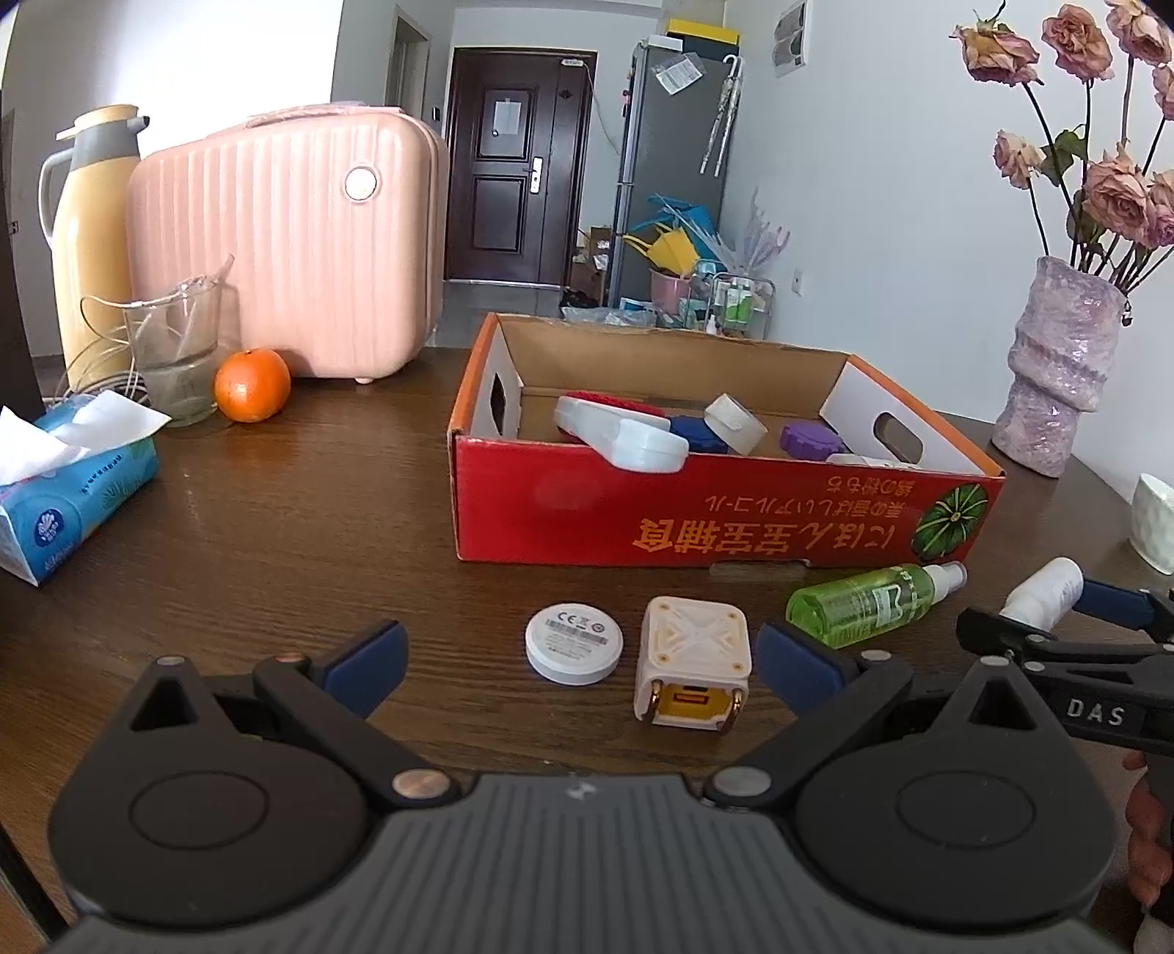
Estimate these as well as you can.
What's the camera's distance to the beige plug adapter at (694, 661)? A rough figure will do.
19 cm, roughly.
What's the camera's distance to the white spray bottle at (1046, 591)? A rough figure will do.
18 cm, roughly.
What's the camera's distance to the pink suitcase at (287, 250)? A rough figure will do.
37 cm, roughly.
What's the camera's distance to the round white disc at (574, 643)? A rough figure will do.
22 cm, roughly.
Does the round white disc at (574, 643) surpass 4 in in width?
no
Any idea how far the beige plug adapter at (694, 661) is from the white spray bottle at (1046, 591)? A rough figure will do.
roughly 17 cm
